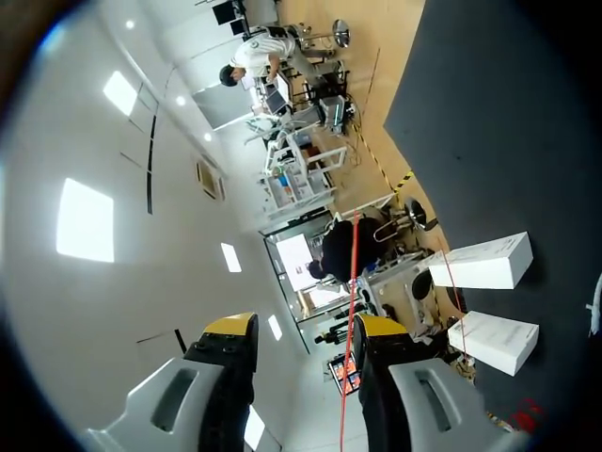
The camera's distance to the spot at pixel (273, 154) comes out to 8 feet.
Looking through the camera, the spot at pixel (339, 368) is about 7 feet away.
Looking through the camera, the spot at pixel (324, 298) is about 20 feet away.
Of the spot at pixel (188, 152) and the spot at pixel (304, 363), the lower depth value goes to the spot at pixel (188, 152).
The z-distance from the camera to the spot at pixel (329, 83) is 7 feet.
Along the camera's viewing axis, the spot at pixel (404, 236) is 7 feet out.
